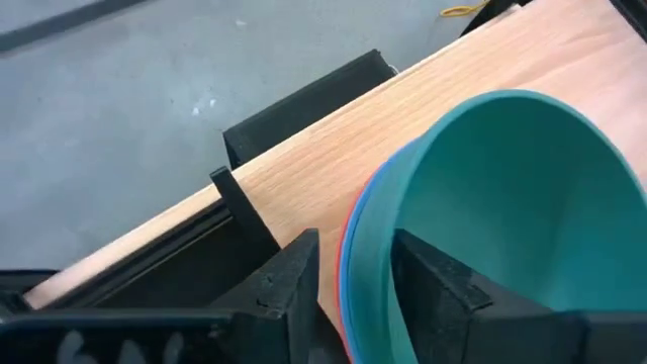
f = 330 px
In this image, the depth of the teal bowl seen at (516, 192) is roughly 17.3 cm.
In this image, the depth of pixel (495, 250) is roughly 17.8 cm.
In this image, the depth of pixel (166, 192) is roughly 113.0 cm.
